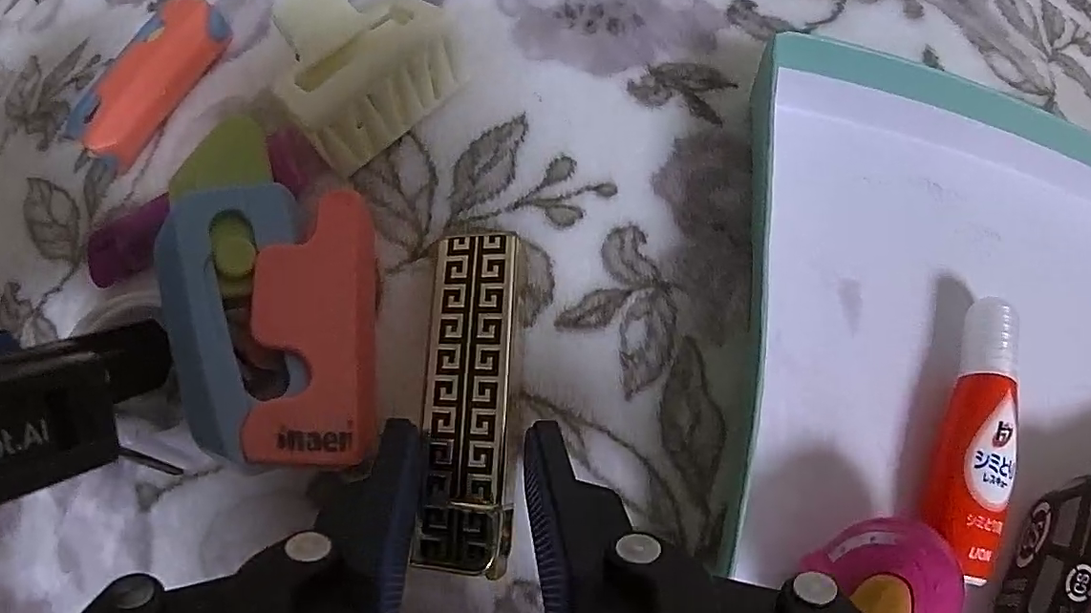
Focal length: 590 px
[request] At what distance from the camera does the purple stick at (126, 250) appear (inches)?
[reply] The purple stick at (126, 250) sits about 6.5 in away.
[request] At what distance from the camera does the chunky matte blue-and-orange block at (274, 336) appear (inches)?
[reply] The chunky matte blue-and-orange block at (274, 336) sits about 5.1 in away.
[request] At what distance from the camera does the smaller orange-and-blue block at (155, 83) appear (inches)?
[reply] The smaller orange-and-blue block at (155, 83) sits about 7.0 in away.
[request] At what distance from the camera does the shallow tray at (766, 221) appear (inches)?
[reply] The shallow tray at (766, 221) sits about 4.6 in away.
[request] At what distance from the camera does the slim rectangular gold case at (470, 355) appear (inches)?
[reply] The slim rectangular gold case at (470, 355) sits about 5.2 in away.
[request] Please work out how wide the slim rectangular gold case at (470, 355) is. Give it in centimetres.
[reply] Around 1.9 cm, I'd say.
